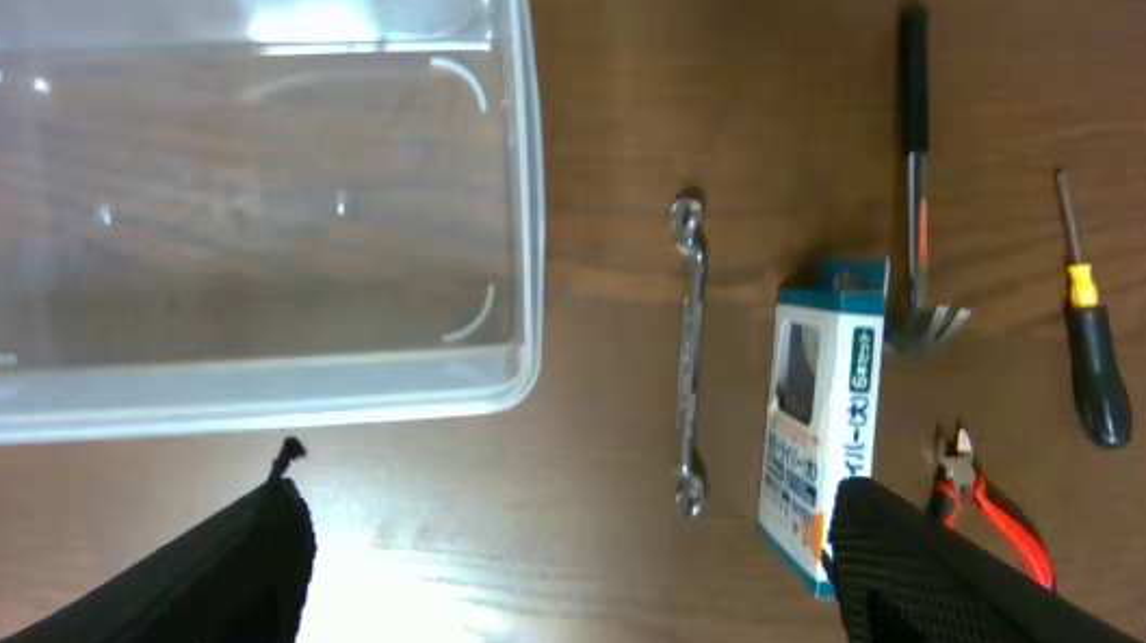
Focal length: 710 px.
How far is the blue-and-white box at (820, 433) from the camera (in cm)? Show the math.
Real size ≈ 15.3 cm
Endpoints: (807, 582), (835, 263)
Apparent size = √((835 − 807)² + (582 − 263)²) = 320 px
Depth = focal length × real size ÷ apparent size = 710 × 15.3 ÷ 320 = 33.9 cm
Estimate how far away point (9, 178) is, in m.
0.353
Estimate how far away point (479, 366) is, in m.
0.361
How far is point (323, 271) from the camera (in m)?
0.362
